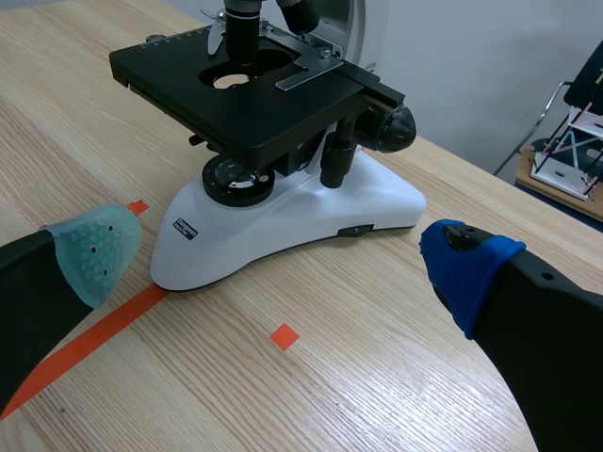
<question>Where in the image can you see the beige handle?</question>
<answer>I can't answer that: there isn't a beige handle in the photo.</answer>
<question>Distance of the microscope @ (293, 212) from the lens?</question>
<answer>35.1 cm</answer>
